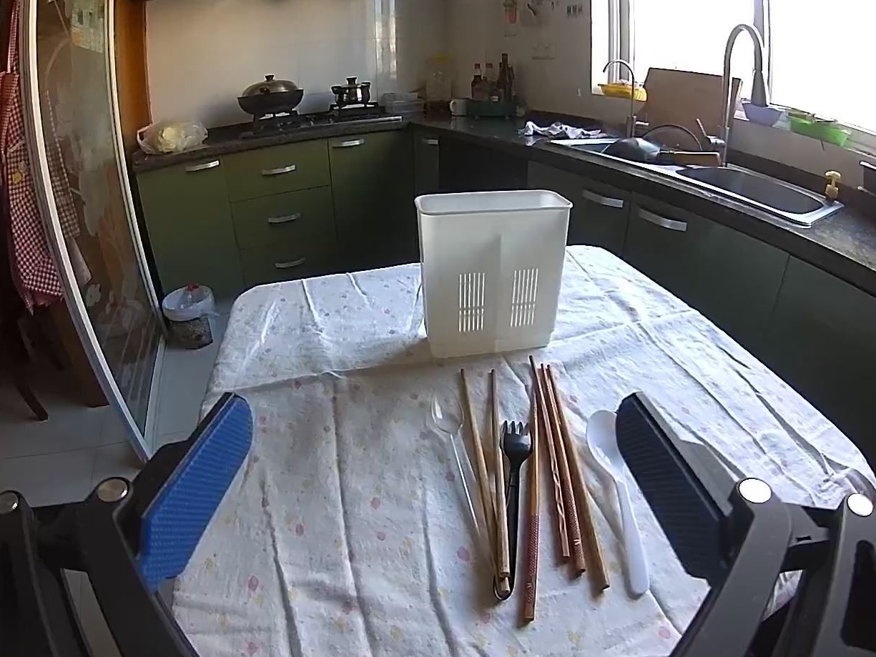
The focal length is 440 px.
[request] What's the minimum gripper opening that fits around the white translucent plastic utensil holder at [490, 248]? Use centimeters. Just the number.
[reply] 13.8
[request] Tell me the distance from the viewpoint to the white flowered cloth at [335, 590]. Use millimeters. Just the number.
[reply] 221
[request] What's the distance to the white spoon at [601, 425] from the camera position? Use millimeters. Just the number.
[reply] 351
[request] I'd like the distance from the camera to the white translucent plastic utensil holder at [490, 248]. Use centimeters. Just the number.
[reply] 40.1
